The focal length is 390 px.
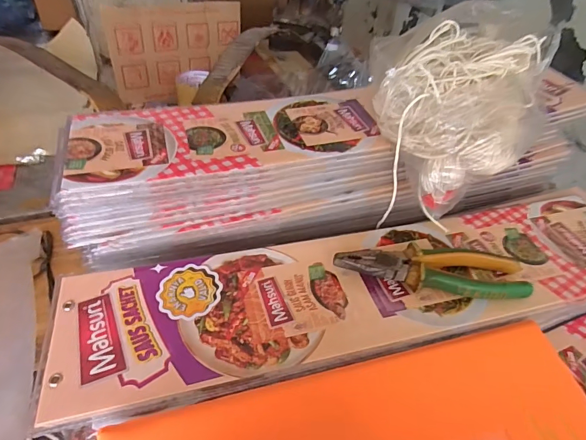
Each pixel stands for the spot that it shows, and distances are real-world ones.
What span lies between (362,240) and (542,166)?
0.28 meters

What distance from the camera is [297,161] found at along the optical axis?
367 millimetres

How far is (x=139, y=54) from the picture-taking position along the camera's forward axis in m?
0.70

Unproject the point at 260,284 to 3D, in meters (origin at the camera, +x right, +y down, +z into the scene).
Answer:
(-0.029, 0.057, 0.346)

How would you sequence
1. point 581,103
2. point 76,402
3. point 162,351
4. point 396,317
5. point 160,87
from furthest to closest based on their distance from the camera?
1. point 160,87
2. point 581,103
3. point 396,317
4. point 162,351
5. point 76,402

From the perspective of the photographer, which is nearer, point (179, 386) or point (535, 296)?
point (179, 386)

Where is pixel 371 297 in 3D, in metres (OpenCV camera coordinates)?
(0.070, 0.069, 0.343)

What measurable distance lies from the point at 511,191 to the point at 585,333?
0.20m

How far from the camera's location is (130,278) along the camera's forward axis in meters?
0.34

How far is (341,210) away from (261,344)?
0.19 m

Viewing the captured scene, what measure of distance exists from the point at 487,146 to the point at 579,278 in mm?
175

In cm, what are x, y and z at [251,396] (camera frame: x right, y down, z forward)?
(-2.9, 12.5, 27.6)

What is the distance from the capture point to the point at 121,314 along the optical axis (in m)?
0.32

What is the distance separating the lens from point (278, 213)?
1.311 feet

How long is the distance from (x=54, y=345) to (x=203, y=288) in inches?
4.50

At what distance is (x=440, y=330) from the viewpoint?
32.5cm

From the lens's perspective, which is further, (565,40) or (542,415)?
(565,40)

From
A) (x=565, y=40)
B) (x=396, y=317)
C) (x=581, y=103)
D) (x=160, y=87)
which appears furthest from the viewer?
(x=565, y=40)

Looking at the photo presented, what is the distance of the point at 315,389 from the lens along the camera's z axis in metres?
0.28

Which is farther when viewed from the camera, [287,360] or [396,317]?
[396,317]

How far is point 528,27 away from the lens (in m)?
1.15

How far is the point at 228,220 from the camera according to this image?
1.263 ft

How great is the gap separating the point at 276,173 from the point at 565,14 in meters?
1.13
